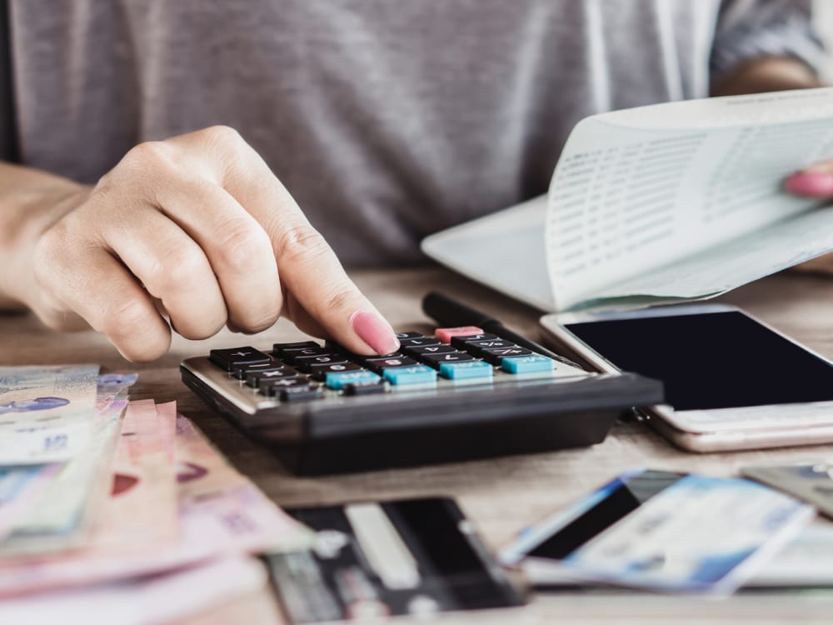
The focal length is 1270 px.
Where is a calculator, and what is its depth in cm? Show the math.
Position in the image: (410, 399)
Opposite edges: (183, 379), (656, 402)
Apparent span = √((656 − 183)² + (402 − 379)²) = 474 px
Real span ≈ 12.6 cm
Distance = focal length × real span / apparent span = 1270 × 12.6 / 474 = 33.8 cm
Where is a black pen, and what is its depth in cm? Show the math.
Position in the image: (482, 321)
Opposite edges: (422, 299), (584, 369)
Apparent span = √((584 − 422)² + (369 − 299)²) = 176 px
Real span ≈ 6.6 cm
Distance = focal length × real span / apparent span = 1270 × 6.6 / 176 = 47.6 cm
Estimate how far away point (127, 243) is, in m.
0.41
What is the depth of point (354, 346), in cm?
39.4
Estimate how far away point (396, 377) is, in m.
0.35
